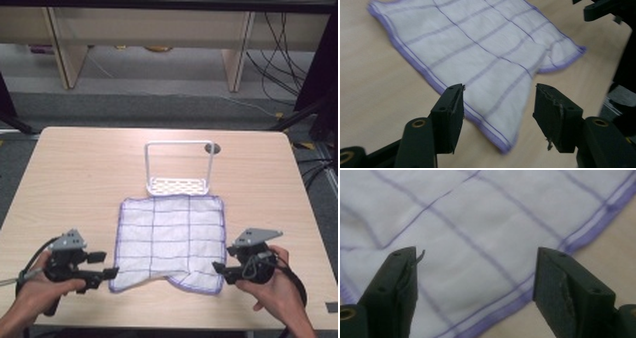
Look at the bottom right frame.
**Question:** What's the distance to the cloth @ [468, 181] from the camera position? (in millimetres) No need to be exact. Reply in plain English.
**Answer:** Its depth is about 195 mm.

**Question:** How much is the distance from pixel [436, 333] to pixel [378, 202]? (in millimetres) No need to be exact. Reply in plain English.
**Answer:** It comes to 104 mm.

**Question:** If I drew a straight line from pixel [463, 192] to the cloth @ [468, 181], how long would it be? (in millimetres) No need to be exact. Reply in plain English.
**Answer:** I'd say 11 mm.

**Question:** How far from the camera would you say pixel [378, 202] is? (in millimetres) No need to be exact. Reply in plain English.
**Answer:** Roughly 183 mm.

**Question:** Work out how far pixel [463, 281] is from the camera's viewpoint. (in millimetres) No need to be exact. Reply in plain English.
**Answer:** The depth is 164 mm.

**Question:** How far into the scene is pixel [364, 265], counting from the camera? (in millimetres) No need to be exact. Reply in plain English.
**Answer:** Its depth is about 163 mm.

